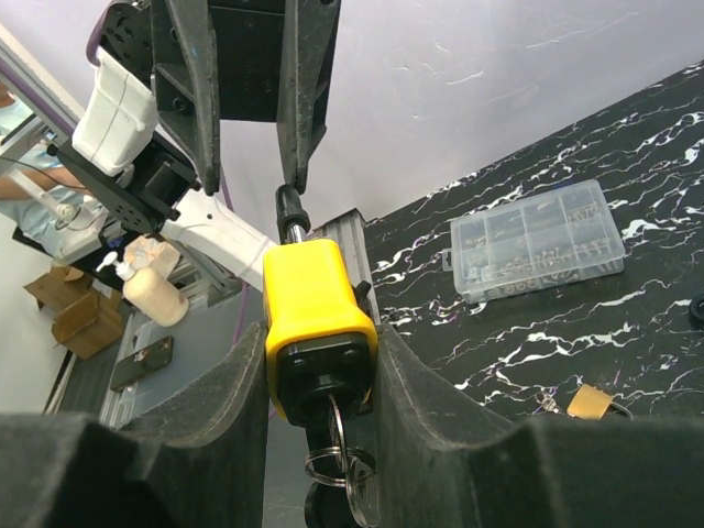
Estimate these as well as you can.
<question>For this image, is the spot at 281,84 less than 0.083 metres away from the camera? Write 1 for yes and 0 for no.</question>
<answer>0</answer>
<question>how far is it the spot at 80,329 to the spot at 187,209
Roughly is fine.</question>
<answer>2.27 metres.</answer>
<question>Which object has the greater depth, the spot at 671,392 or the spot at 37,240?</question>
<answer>The spot at 37,240.</answer>
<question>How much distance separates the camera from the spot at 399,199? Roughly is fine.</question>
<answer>0.87 metres.</answer>
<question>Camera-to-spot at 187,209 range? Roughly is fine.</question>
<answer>0.53 metres.</answer>
